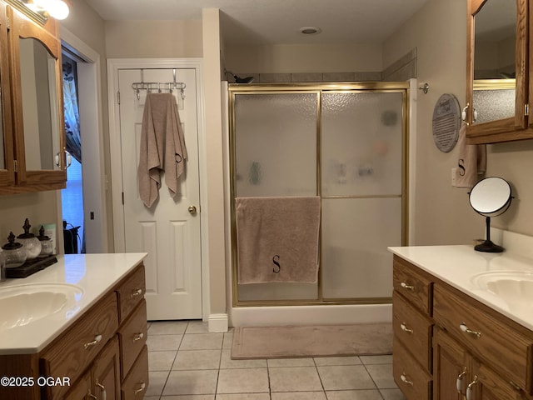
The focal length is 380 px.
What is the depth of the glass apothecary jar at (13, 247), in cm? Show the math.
Endpoints: (10, 231), (17, 266)
True size ≈ 14.7 cm
Apparent size = sqrt((17 - 10)^2 + (266 - 231)^2) = 36 px
Depth = focal length * true size / apparent size = 380 * 14.7 / 36 = 155.2 cm
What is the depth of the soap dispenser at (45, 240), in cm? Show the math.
Endpoints: (42, 225), (47, 255)
True size ≈ 14.3 cm
Apparent size = sqrt((47 - 42)^2 + (255 - 225)^2) = 30 px
Depth = focal length * true size / apparent size = 380 * 14.3 / 30 = 181.1 cm
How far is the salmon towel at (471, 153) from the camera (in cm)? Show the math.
Endpoints: (465, 124), (455, 186)
True size ≈ 33.0 cm
Apparent size = sqrt((465 - 455)^2 + (186 - 124)^2) = 63 px
Depth = focal length * true size / apparent size = 380 * 33.0 / 63 = 199.0 cm
